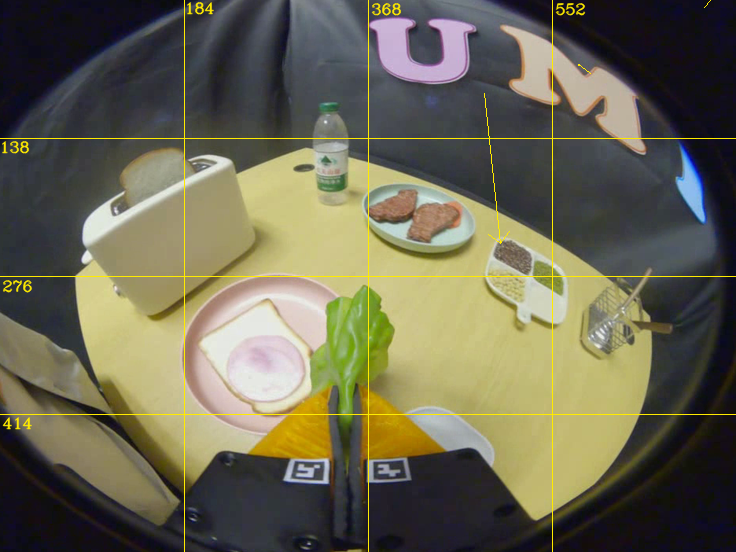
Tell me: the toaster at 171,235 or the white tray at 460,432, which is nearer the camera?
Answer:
The white tray
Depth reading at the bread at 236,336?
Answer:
25 cm
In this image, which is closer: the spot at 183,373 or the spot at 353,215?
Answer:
The spot at 183,373
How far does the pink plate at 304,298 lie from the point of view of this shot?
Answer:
31 cm
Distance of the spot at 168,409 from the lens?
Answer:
19 cm
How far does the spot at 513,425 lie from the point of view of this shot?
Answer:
22 cm
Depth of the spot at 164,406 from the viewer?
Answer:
19 cm
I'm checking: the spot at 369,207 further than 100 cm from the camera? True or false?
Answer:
False
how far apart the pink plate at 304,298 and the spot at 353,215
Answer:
23 cm
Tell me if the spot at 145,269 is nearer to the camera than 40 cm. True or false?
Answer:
True
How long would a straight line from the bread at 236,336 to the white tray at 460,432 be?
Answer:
27 cm
